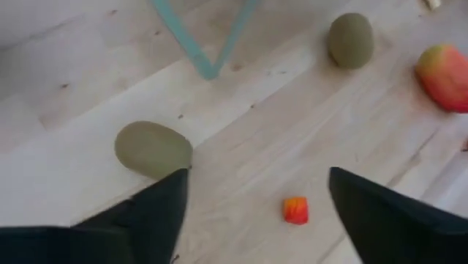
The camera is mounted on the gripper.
Prompt: Suppose a gust pushed the brown kiwi-like fruit at (349, 34) rightward in the camera's view. Would that bring it nearer to the kiwi at (153, 149) side to side?
Response: no

Prompt: If a divider were set up midway between the brown kiwi-like fruit at (349, 34) and the kiwi at (153, 149), which compartment would the brown kiwi-like fruit at (349, 34) end up in, from the camera's view: left or right?
Response: right

Prompt: For a time-of-flight sensor at the lens, would the kiwi at (153, 149) or the brown kiwi-like fruit at (349, 34) return its echo later? Answer the kiwi at (153, 149) or the brown kiwi-like fruit at (349, 34).
Response: the brown kiwi-like fruit

